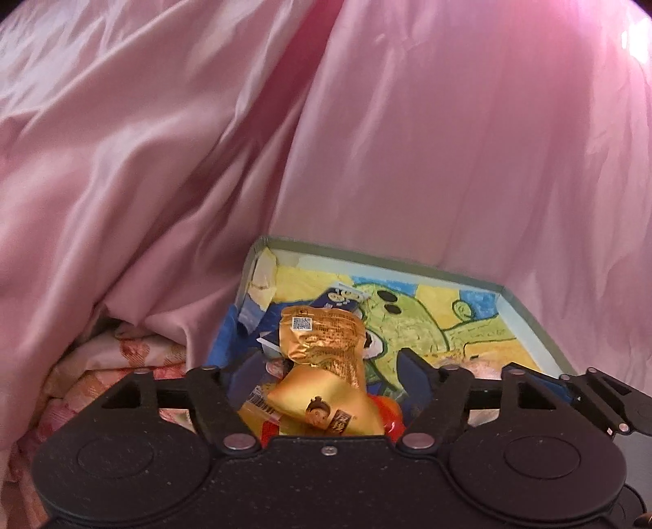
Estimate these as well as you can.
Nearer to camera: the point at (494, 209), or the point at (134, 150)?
point at (134, 150)
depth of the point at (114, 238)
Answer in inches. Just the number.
6.2
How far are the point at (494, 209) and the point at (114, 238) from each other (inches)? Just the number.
15.7
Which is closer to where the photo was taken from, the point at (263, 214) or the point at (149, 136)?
point at (149, 136)
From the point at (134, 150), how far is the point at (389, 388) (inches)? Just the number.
10.2
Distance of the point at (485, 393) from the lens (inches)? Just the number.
3.3
